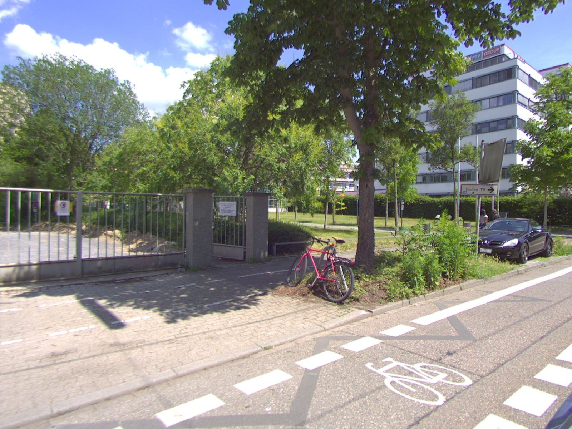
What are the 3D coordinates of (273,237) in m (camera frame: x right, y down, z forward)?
(-0.37, 0.68, 10.93)

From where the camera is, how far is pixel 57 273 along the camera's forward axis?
749 centimetres

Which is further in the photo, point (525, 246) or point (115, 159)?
point (115, 159)

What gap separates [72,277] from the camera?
25.1 feet

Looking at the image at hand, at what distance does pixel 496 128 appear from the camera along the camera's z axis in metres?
45.1

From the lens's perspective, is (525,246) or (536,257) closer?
(525,246)

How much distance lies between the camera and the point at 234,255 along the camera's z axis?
10476 millimetres

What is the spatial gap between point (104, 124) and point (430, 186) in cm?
4316

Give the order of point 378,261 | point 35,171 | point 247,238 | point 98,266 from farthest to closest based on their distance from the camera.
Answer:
point 35,171 → point 247,238 → point 98,266 → point 378,261

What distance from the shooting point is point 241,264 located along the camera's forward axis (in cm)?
939

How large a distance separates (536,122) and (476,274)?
993 cm

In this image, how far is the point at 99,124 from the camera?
31.0 m

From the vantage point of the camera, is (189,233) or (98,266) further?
(189,233)

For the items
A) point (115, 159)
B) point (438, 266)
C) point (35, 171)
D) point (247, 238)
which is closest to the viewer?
point (438, 266)

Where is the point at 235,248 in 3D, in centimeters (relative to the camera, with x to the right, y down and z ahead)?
(-148, 95, 1044)

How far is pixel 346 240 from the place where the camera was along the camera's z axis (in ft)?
20.0

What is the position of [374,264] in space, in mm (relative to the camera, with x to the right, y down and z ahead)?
(1714, 932, 6827)

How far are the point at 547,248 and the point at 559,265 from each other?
1.87 m

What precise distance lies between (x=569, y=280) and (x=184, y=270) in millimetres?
8762

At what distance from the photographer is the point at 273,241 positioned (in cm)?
1104

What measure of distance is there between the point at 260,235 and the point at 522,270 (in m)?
7.13

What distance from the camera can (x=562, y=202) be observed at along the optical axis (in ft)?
114

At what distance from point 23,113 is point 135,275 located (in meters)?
28.4
